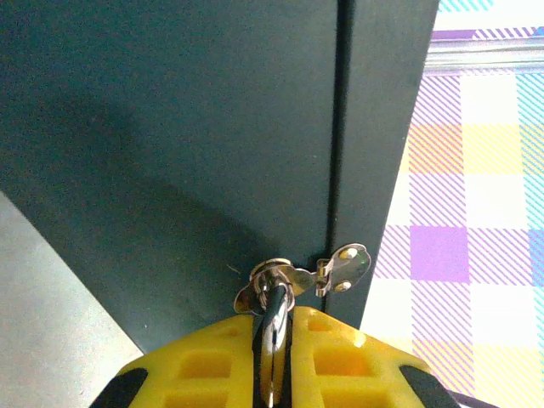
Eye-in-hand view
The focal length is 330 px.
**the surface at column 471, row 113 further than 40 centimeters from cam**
Yep

